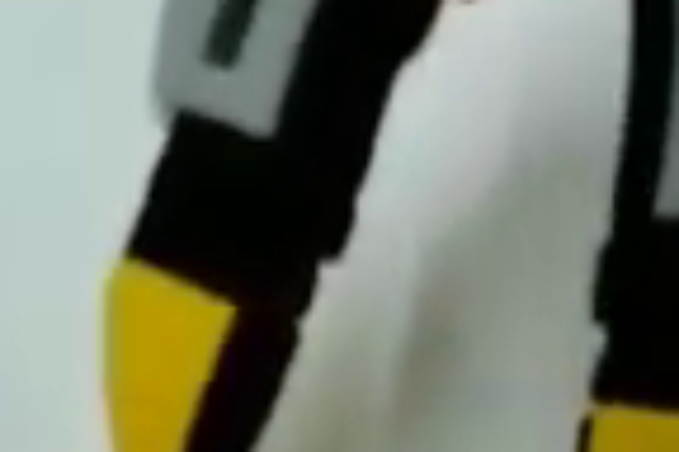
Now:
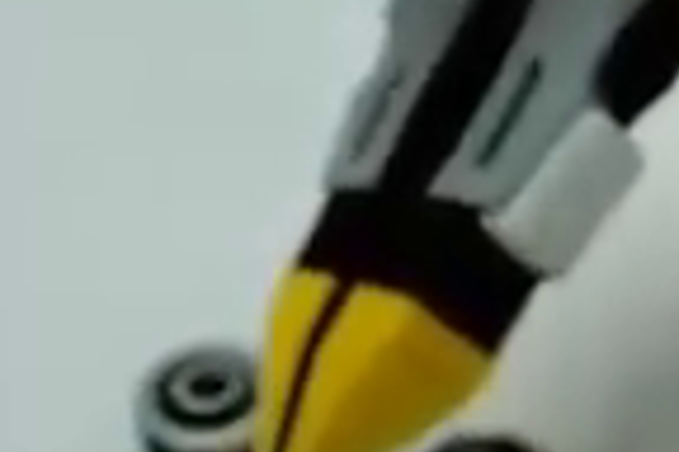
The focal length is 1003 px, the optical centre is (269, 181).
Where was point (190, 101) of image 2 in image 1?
out of view
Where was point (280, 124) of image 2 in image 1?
out of view
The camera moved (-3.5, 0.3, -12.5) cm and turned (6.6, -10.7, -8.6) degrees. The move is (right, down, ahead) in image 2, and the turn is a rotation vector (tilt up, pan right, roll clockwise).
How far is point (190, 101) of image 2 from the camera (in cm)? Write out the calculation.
Match in image 1: out of view, so can't triangulate
Estimated depth: about 45.1 cm
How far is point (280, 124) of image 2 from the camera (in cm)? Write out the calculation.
Match in image 1: out of view, so can't triangulate
Estimated depth: about 42.7 cm
